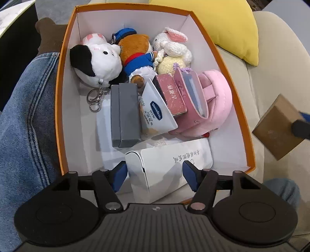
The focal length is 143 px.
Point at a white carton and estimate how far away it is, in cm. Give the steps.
Position in the image: (170, 165)
Opposite edges: (165, 145), (175, 190)
Span in the image = √((175 − 165)² + (190 − 145)²) = 46 px
True span ≈ 4.6 cm
Depth = focal length × true span ÷ span in the image = 143 × 4.6 ÷ 46 = 14.3 cm
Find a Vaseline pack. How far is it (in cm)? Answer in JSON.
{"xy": [157, 111], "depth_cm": 14.9}
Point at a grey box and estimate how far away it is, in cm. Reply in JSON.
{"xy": [124, 114], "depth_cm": 16.1}
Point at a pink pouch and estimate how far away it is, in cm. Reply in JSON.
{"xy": [213, 102], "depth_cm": 16.0}
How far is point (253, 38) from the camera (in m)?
0.344
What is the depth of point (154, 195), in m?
0.120
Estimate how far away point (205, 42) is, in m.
0.194
